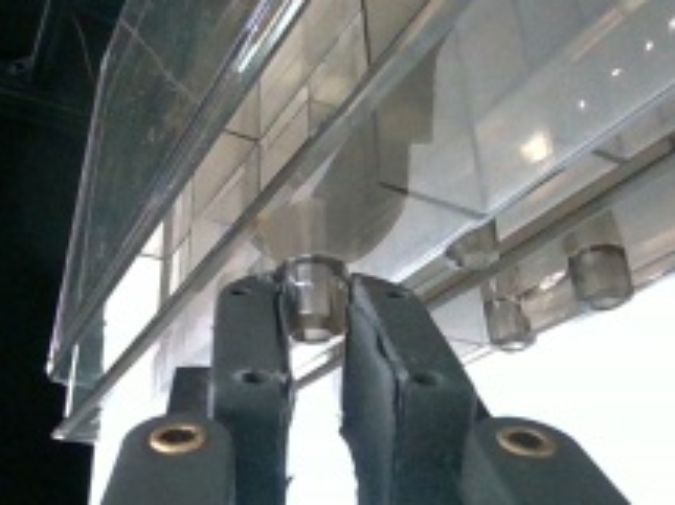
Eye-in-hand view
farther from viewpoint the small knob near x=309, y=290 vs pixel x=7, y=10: Pixel x=7, y=10.
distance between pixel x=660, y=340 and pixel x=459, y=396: 96 millimeters.
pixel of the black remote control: Not found.
